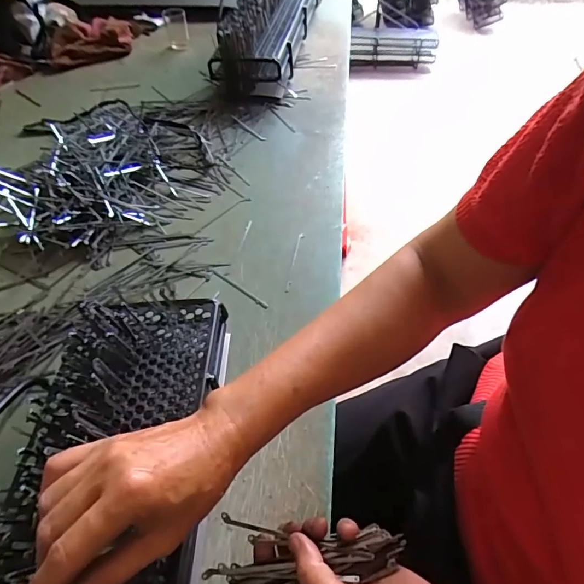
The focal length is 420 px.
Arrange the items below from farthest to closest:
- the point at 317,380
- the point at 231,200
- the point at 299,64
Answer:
the point at 299,64
the point at 231,200
the point at 317,380

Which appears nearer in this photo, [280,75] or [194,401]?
[194,401]

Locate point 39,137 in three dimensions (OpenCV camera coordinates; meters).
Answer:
(-0.501, -0.307, 0.833)

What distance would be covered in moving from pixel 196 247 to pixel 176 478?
413mm

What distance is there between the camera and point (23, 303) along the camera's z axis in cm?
57.2

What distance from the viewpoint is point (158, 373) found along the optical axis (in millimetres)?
399

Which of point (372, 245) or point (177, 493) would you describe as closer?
point (177, 493)

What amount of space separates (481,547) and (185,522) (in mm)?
247

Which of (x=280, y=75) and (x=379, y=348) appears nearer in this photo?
(x=379, y=348)

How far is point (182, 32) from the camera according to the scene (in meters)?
1.129

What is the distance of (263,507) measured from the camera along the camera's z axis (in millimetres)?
403

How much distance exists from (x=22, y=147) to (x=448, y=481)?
0.917m

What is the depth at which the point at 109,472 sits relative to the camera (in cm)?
23.4

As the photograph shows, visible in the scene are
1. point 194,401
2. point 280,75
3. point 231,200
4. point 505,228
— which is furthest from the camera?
point 280,75

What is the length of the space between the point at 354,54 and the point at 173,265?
2.081 m

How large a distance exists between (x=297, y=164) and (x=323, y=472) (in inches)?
19.94

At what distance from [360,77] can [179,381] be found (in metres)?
2.195

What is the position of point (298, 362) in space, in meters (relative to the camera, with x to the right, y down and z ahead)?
(0.005, 0.051, 0.308)

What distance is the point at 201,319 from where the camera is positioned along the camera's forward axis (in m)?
0.436

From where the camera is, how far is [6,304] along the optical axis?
573 mm

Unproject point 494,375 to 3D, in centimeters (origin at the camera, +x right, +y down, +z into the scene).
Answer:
(21.3, 8.8, 44.2)

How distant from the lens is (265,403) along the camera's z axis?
0.949ft

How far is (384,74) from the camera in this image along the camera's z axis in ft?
7.339
